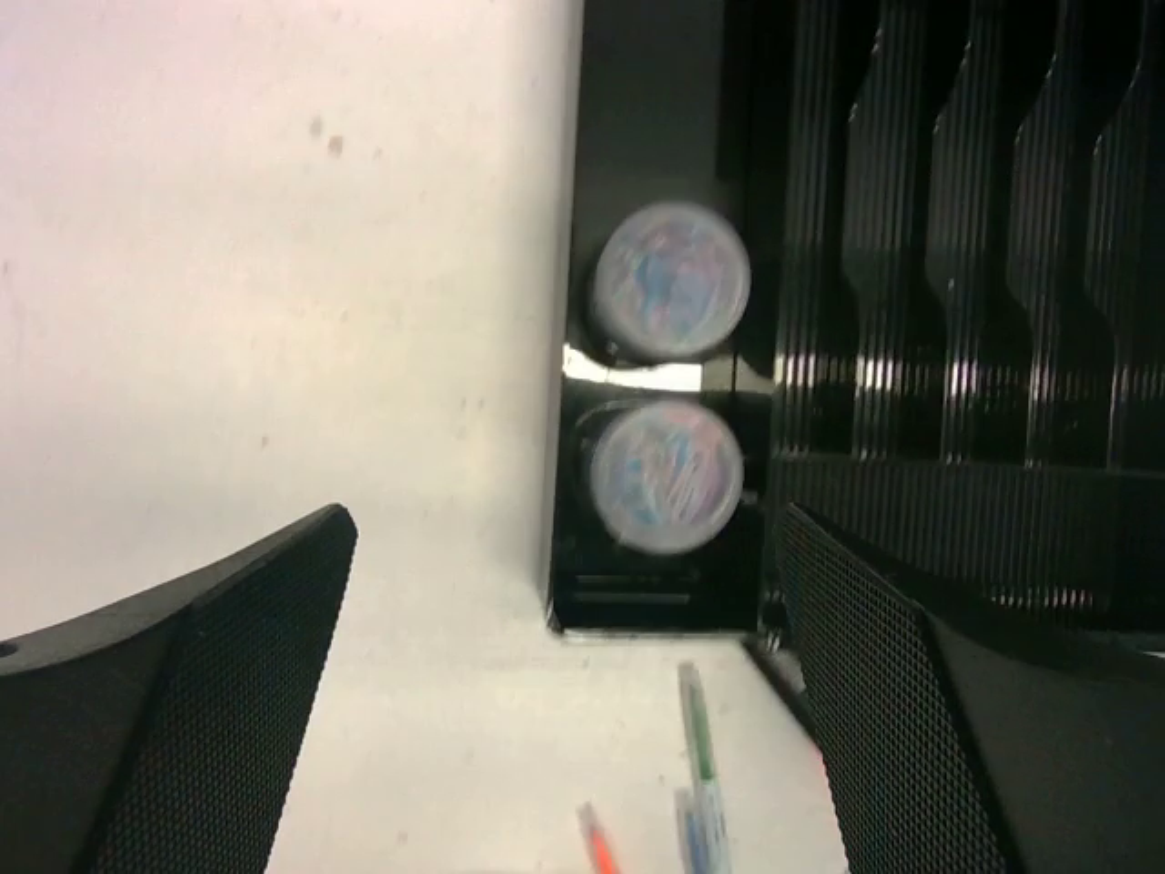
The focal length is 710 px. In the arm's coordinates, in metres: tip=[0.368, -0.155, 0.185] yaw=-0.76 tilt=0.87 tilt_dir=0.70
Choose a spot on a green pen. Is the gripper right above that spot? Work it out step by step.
Green pen: at (705, 787)
Where the gripper would land: (520, 503)
Gap right in the image ≈ 0.088 m
Gap up in the image ≈ -0.138 m
Image right, in the arm's axes = (cos(yaw), sin(yaw)) = (cos(-0.76), sin(-0.76)) = (0.725, -0.689)
Image up, in the arm's axes = (-sin(yaw), cos(yaw)) = (0.689, 0.725)
Move = gap right × image right + gap up × image up = 0.088 × (0.725, -0.689) + (-0.138) × (0.689, 0.725) = (-0.031, -0.161) m
Target = tip + move = (0.368, -0.155) + (-0.031, -0.161) = (0.337, -0.316) m
Distance to move = √((-0.031)² + (-0.161)²) = 0.164 m
Lined up (within 0.02 m)? 0.164 ≥ 0.02, so no
